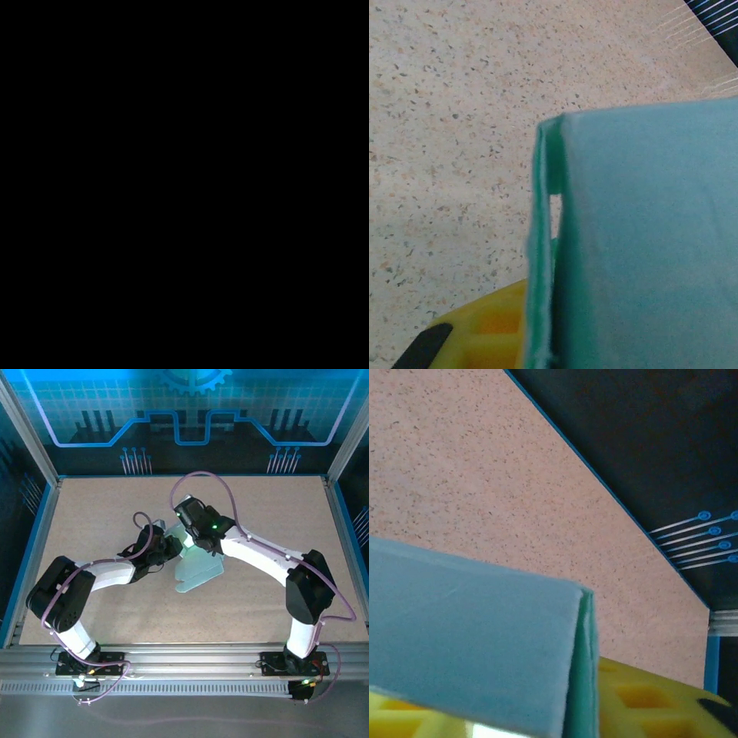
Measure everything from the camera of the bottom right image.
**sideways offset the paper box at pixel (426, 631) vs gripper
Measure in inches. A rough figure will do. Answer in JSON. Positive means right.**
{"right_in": -1}

